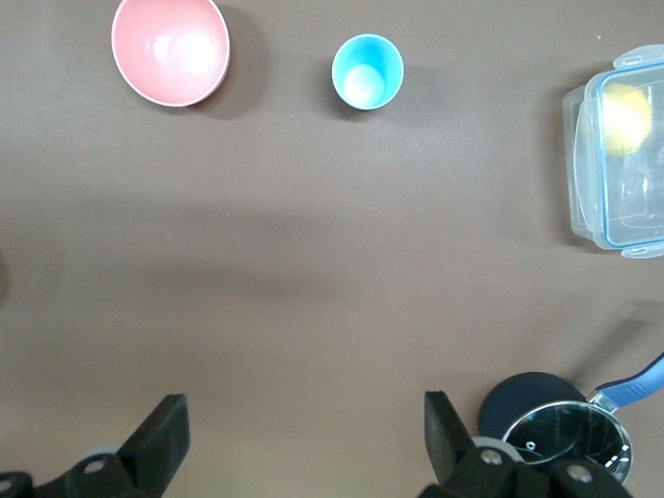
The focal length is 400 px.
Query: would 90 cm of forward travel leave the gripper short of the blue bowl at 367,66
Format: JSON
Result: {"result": false}
